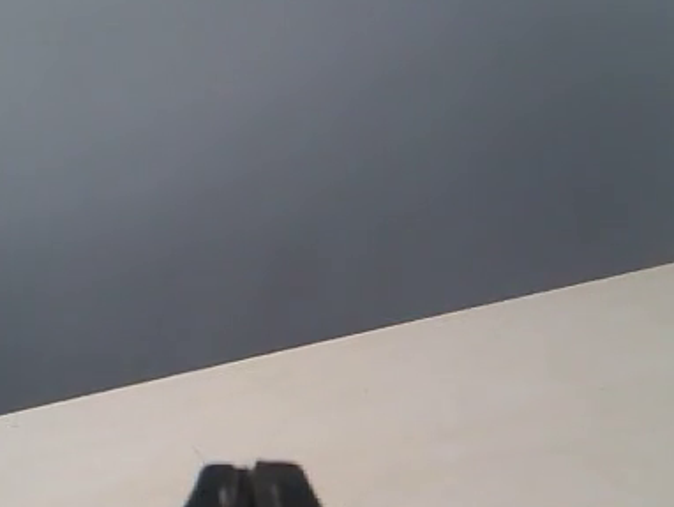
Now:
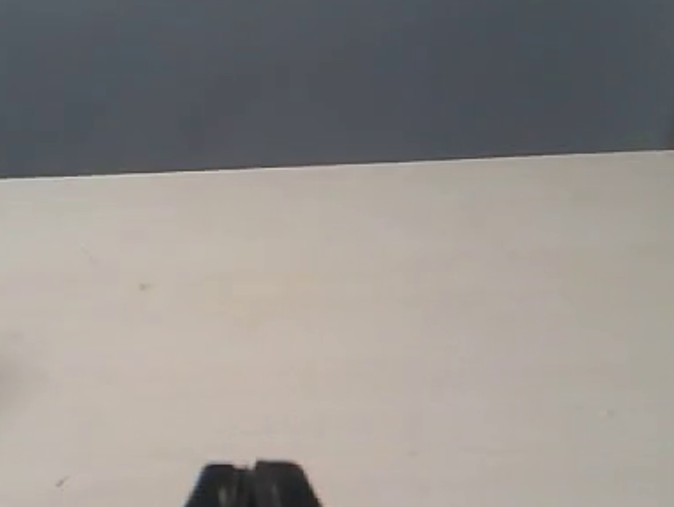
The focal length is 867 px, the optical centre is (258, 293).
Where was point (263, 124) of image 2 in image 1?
[343, 284]
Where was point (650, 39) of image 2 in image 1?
out of view
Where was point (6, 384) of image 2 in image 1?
out of view
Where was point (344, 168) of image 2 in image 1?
[424, 322]
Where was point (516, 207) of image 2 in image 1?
[598, 335]
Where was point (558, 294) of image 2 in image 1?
[656, 422]
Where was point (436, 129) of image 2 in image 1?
[511, 256]
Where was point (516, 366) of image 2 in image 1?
out of view
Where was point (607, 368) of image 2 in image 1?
out of view
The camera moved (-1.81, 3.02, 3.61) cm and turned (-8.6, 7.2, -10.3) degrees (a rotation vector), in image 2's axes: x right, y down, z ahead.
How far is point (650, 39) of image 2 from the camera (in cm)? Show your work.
Same point in image 1: out of view, so can't triangulate
Estimated depth ≈ 90.0 cm
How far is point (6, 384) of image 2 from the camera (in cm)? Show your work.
Same point in image 1: out of view, so can't triangulate
Estimated depth ≈ 45.6 cm
